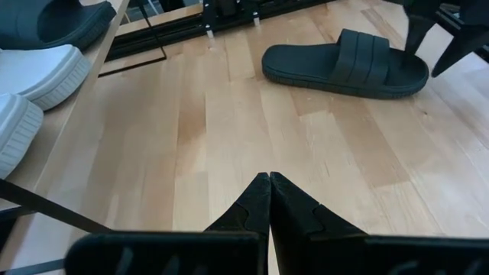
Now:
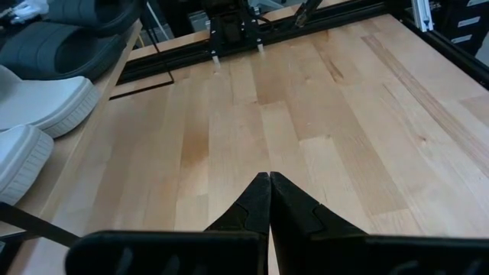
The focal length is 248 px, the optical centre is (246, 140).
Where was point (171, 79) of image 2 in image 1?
[163, 55]
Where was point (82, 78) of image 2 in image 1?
[69, 46]
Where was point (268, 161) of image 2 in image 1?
[268, 137]
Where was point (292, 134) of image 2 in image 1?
[292, 109]
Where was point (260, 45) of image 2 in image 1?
[256, 19]
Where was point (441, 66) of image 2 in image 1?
[442, 40]
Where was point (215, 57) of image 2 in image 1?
[209, 32]
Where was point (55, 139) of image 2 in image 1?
[44, 111]
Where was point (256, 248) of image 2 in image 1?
on the gripper
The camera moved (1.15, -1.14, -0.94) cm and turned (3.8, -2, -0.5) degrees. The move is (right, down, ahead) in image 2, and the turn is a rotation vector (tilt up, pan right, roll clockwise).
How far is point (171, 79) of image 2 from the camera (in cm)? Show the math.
In image 1: (163, 55)
Lens distortion: small
With the camera's turn undone = (163, 55) rotated by (-3.8, 2, 0.5) degrees = (175, 73)
Parallax in y = 73 - 79 = -6 px, too small to triangulate
Depth by eye: about 56.5 cm
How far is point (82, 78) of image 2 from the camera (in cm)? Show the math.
In image 1: (69, 46)
Lens distortion: small
With the camera's turn undone = (69, 46) rotated by (-3.8, 2, 0.5) degrees = (86, 65)
Parallax in y = 65 - 78 = -13 px
Pixels from centre = 65 - 140 = -75 px
Depth = (focal length * move down - pixels from centre * move ahead) / parallax = (248 * (-1.14) - (-75) * (-0.94)) / (-13) = (-282.72 - 70.5) / (-13) = -353.22 / (-13) = 27.2 cm
